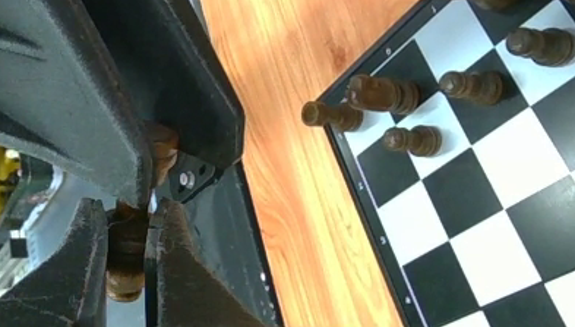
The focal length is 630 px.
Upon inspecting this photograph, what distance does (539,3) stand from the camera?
0.280m

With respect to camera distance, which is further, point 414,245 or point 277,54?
point 277,54

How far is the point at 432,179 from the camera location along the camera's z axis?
319 millimetres

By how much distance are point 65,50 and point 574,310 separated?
22.7 cm

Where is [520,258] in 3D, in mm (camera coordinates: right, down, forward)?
(94, 39, 285)

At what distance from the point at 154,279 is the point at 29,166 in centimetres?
71.1

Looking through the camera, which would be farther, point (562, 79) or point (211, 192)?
point (211, 192)

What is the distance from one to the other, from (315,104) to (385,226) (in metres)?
0.072

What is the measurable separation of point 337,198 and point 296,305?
0.255 feet

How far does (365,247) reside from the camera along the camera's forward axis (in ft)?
1.219

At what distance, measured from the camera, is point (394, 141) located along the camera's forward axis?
304mm

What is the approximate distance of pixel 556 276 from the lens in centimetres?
27.3

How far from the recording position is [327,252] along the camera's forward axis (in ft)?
1.294

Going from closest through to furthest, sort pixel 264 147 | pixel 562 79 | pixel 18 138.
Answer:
1. pixel 18 138
2. pixel 562 79
3. pixel 264 147

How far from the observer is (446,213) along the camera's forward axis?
313 millimetres

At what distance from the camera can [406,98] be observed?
322 mm

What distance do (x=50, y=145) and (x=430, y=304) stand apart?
23.2 cm

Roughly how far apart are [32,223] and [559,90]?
0.739m

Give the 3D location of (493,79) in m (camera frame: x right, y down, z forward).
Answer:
(0.086, -0.036, 0.290)

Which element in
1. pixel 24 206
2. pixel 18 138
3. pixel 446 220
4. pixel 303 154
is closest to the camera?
pixel 18 138

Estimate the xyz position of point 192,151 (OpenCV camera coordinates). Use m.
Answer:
(-0.021, -0.003, 0.135)

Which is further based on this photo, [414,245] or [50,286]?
[414,245]

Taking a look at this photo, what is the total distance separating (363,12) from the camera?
0.378m
